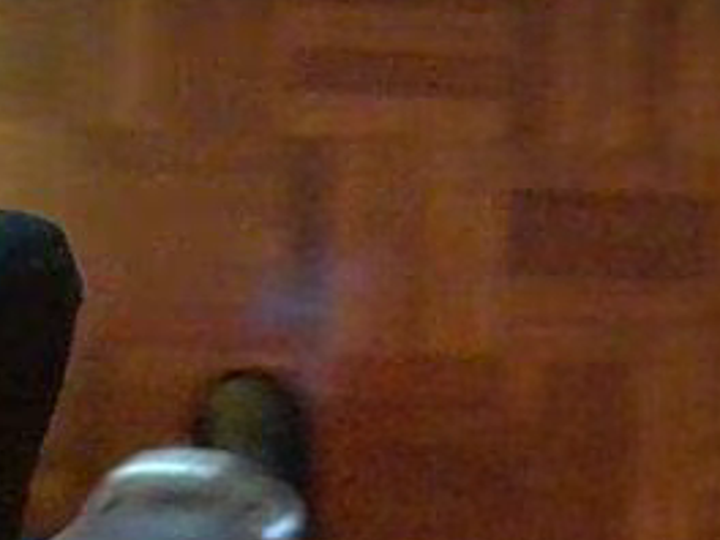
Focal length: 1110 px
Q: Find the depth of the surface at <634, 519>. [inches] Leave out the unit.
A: 26.0
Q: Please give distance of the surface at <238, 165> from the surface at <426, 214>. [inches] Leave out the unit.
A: 4.5
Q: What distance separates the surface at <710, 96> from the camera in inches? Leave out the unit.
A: 25.2
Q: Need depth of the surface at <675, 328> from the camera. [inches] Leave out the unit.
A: 25.5
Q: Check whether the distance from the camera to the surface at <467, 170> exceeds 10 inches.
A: yes
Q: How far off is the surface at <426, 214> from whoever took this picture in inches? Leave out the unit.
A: 25.6
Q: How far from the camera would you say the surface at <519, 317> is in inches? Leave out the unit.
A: 25.6
